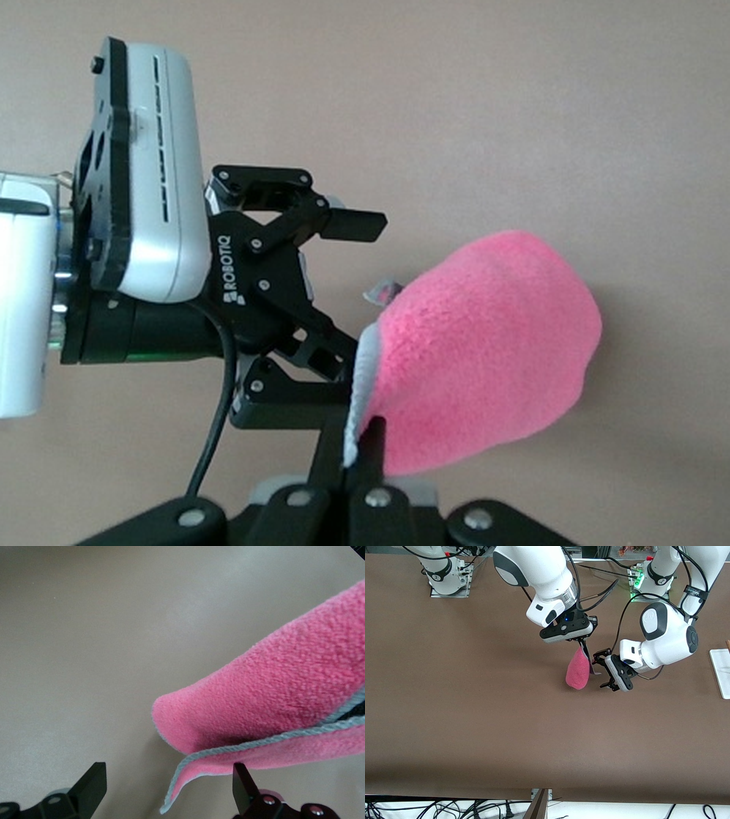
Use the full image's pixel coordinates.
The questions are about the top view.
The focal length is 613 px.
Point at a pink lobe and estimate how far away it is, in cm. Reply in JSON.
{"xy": [481, 366], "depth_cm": 20.1}
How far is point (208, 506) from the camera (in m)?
0.115
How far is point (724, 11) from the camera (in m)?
0.474
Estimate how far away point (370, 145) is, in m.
0.587
